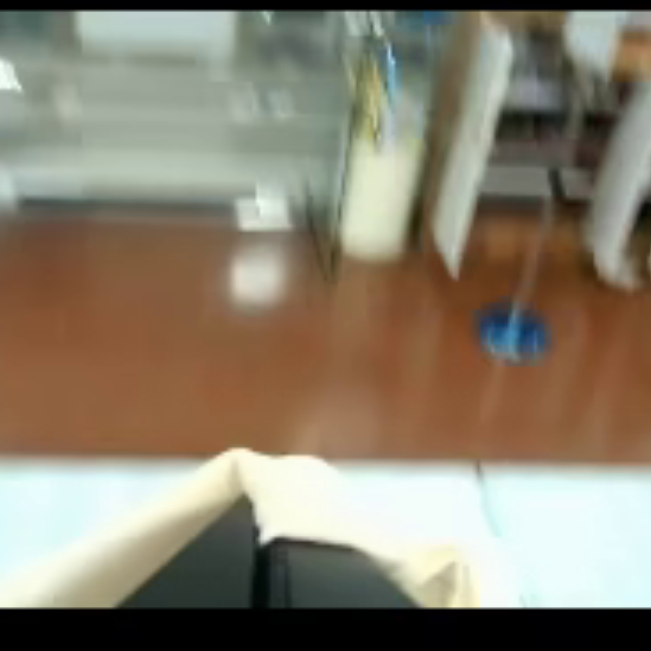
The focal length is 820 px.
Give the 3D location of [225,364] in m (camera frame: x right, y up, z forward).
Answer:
(-0.262, -0.103, 2.131)

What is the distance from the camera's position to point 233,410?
6.504ft

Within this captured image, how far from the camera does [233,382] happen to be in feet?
6.808

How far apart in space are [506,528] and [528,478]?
9.4 centimetres

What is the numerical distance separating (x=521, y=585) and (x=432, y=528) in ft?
0.351

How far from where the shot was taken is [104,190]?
2820mm

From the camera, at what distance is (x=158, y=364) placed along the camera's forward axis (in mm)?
2091

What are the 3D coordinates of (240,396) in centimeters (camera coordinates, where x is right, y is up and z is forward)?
(-21.4, -17.9, 203.1)

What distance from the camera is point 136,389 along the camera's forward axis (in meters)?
1.999

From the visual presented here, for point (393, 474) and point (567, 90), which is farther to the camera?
point (567, 90)

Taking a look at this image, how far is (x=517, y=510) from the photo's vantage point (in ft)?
3.107

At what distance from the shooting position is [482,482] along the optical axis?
3.204ft

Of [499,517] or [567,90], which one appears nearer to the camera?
[499,517]

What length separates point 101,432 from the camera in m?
1.853

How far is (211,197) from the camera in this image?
288.9cm

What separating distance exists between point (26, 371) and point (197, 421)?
0.463 meters

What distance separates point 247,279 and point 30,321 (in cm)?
66.9

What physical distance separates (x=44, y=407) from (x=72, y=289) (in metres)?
0.533

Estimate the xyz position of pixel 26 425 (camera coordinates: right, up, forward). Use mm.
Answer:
(-691, -230, 1834)

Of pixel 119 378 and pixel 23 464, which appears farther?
pixel 119 378

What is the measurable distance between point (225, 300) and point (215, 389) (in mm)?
416
